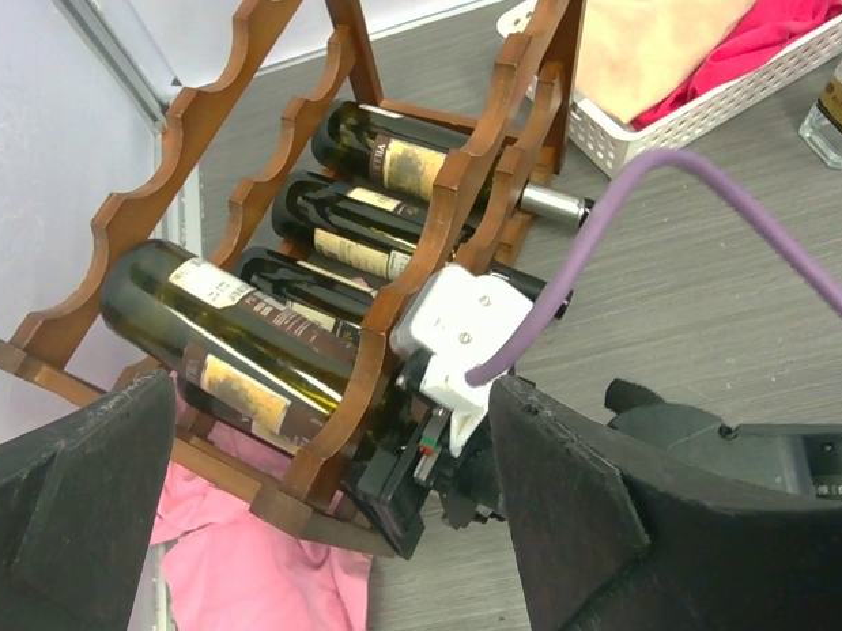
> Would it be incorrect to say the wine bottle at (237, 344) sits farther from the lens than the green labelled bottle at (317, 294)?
yes
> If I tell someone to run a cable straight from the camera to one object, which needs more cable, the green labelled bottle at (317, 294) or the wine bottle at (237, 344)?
the green labelled bottle
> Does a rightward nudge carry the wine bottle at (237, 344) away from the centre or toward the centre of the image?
toward the centre
